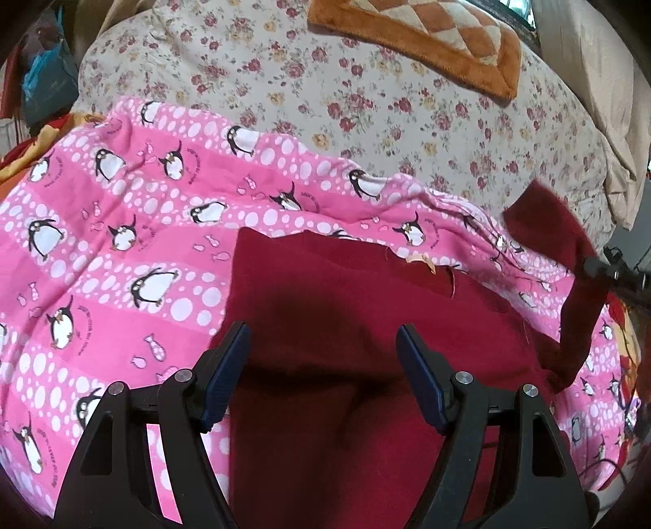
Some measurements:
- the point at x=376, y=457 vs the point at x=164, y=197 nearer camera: The point at x=376, y=457.
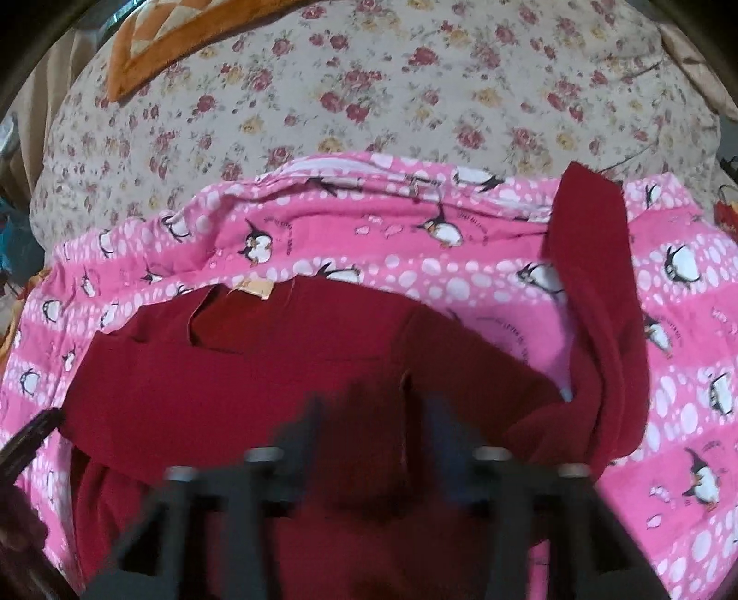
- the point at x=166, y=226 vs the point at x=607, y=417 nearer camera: The point at x=607, y=417.
